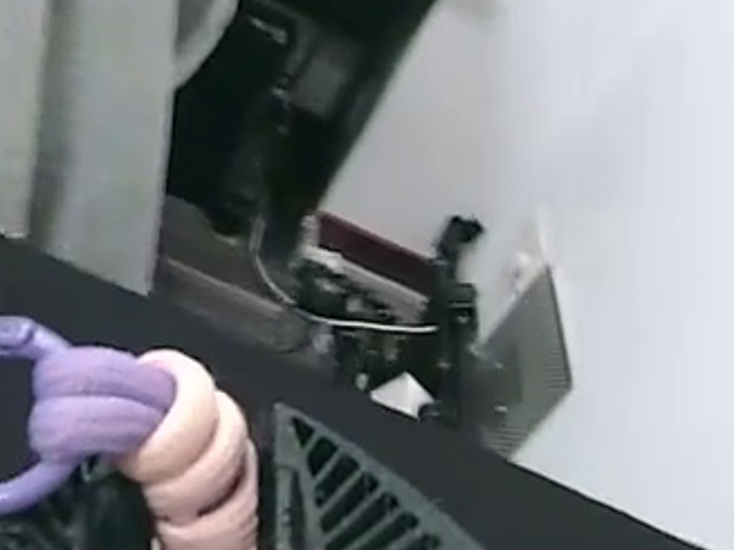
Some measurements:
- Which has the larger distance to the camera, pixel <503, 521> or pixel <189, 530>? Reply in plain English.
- From the camera's viewpoint, the farther of pixel <503, 521> and pixel <189, 530> is pixel <503, 521>.
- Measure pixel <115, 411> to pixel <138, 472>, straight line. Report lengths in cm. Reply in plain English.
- The distance of pixel <115, 411> from pixel <138, 472> is about 0.7 centimeters.
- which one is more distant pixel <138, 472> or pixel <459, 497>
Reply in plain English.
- Between pixel <138, 472> and pixel <459, 497>, the greater distance from the camera belongs to pixel <459, 497>.
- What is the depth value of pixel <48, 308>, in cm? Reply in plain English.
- From where the picture was taken, pixel <48, 308> is about 42.8 centimeters away.
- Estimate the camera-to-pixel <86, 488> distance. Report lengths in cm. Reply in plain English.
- Pixel <86, 488> sits 10.9 centimeters from the camera.
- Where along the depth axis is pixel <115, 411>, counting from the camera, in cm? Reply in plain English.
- Looking through the camera, pixel <115, 411> is about 11.5 centimeters away.
